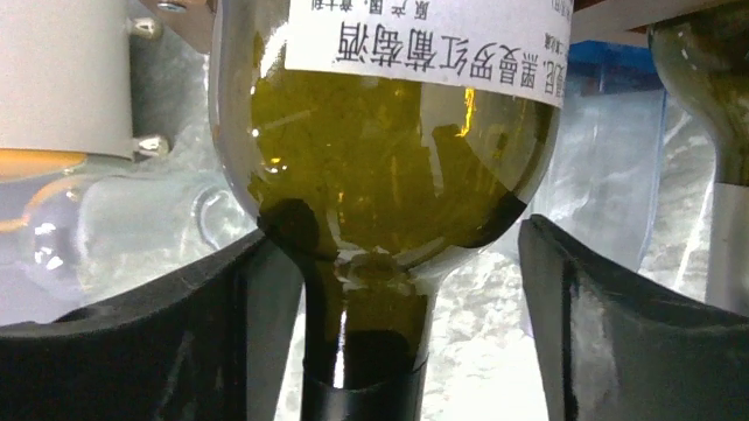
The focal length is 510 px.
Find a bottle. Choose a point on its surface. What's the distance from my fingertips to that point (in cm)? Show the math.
Where the fingertips would meet: at (414, 227), depth ≈ 14.9 cm
Bottle: at (385, 148), depth ≈ 9.5 cm
Ahead = object depth − fingertip depth = 9.5 − 14.9 = -5.4 cm
Right of the fingertips ≈ -0.3 cm
Down from the fingertips ≈ -2.1 cm
Distance = √(ahead² + right² + down²) = √((-5.4)² + (-0.3)² + (-2.1)²) = 5.8 cm
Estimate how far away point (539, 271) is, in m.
0.122
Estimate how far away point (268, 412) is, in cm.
11.6
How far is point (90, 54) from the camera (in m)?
0.449
